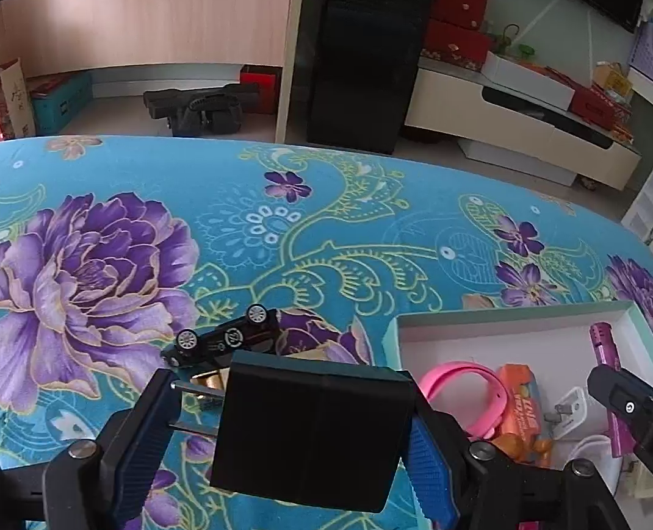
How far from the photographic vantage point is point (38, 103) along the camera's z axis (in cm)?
101.8

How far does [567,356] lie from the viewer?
0.882 feet

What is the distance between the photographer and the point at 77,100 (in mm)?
1230

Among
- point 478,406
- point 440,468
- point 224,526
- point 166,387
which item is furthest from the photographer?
point 478,406

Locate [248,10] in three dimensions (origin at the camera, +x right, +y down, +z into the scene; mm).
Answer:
(-242, -893, 1065)

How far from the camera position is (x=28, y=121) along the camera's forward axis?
0.985 m

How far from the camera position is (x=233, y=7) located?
1.050m

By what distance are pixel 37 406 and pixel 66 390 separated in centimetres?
2.3

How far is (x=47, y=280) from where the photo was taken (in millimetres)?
226

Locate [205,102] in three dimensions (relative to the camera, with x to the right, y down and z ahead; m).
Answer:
(-0.316, -0.444, 0.908)

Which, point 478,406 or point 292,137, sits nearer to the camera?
point 478,406

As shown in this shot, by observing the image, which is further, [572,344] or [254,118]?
[254,118]

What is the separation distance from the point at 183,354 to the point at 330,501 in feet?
0.414

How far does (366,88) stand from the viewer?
3.777 feet

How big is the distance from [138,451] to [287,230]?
24.3 centimetres

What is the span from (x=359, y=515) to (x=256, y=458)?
12.1cm

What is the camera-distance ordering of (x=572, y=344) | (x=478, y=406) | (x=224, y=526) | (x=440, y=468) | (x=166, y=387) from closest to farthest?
(x=440, y=468) < (x=166, y=387) < (x=224, y=526) < (x=478, y=406) < (x=572, y=344)

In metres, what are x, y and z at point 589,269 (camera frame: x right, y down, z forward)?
(0.305, 0.002, 0.356)

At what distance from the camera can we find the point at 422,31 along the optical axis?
3.291ft

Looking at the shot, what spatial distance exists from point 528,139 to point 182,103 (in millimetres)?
1319

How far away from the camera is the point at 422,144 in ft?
4.750

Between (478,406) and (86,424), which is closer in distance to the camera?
(86,424)

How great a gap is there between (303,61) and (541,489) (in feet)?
4.907
